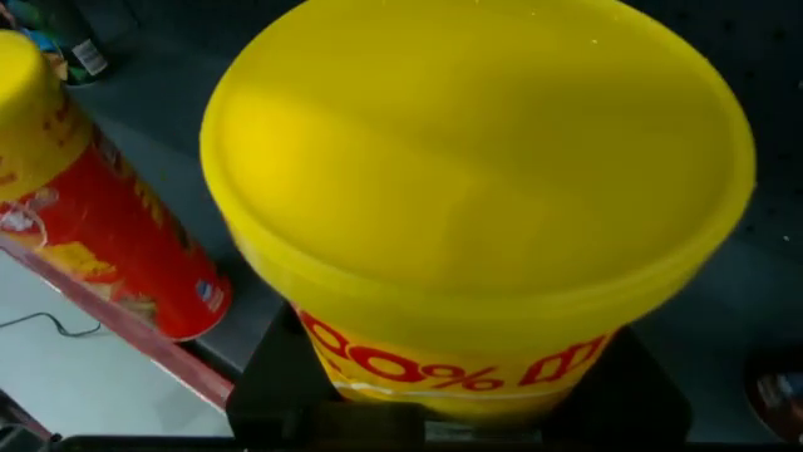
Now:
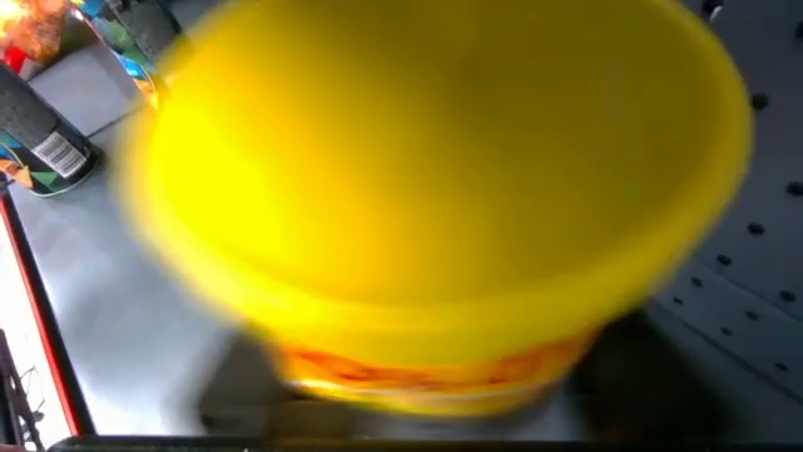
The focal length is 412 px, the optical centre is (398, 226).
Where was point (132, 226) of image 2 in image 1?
hidden
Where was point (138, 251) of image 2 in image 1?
hidden
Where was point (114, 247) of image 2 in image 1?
hidden
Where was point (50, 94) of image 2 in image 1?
out of view
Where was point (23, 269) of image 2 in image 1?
out of view
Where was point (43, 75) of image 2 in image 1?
out of view
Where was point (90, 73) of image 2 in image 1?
out of view
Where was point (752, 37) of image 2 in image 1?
out of view
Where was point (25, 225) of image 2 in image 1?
out of view
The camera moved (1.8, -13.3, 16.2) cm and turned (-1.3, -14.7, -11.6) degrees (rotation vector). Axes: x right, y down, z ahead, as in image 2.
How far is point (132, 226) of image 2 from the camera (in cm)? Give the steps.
In image 1: hidden, so can't triangulate
Depth by eye ≈ 32.8 cm
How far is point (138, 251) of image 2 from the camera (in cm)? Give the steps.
In image 1: hidden, so can't triangulate
Depth by eye ≈ 31.1 cm
